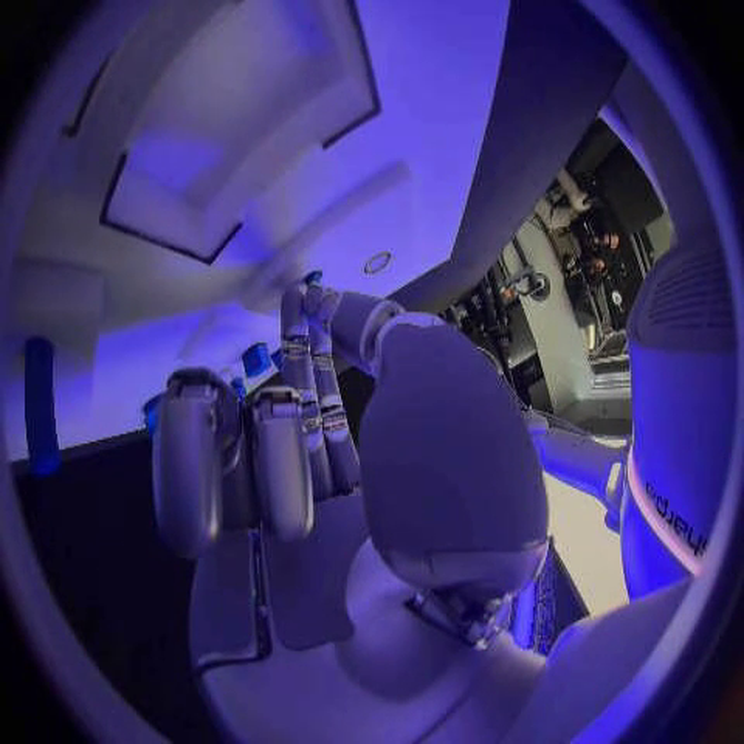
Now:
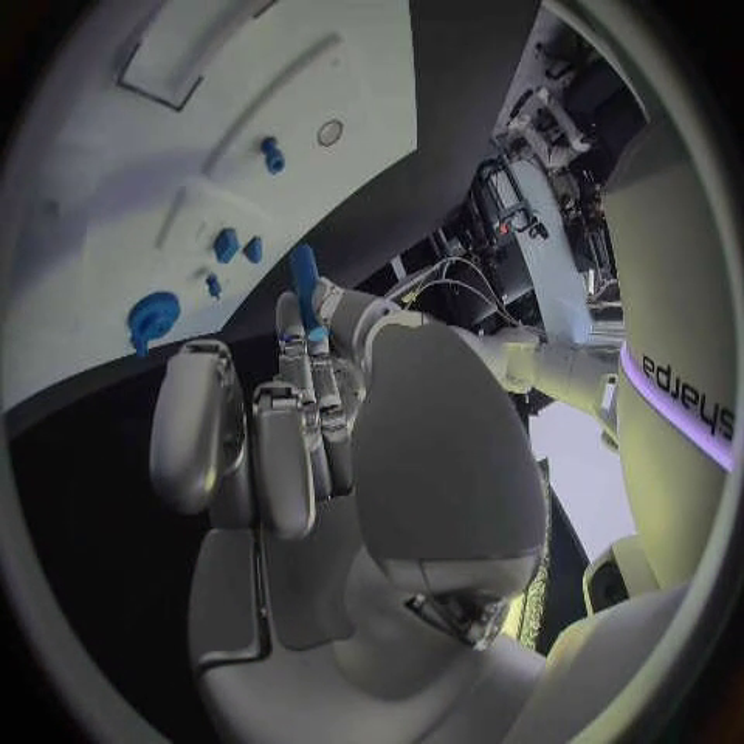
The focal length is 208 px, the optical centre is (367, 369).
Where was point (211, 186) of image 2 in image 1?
[243, 310]
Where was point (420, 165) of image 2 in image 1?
[449, 270]
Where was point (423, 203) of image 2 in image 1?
[443, 294]
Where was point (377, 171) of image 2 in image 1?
[410, 281]
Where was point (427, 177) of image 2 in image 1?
[451, 276]
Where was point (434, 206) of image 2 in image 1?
[452, 294]
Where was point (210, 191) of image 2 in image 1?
[242, 316]
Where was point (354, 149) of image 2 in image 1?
[394, 269]
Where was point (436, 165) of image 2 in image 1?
[462, 266]
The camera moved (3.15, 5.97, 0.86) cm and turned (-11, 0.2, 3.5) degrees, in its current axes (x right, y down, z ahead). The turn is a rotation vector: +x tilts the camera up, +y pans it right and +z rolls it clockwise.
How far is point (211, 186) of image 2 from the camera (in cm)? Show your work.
In image 1: (243, 310)
Lens distortion: too large to triangulate
Depth: about 10.4 cm
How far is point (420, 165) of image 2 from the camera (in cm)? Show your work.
In image 1: (449, 270)
Lens distortion: too large to triangulate
Depth: about 23.2 cm
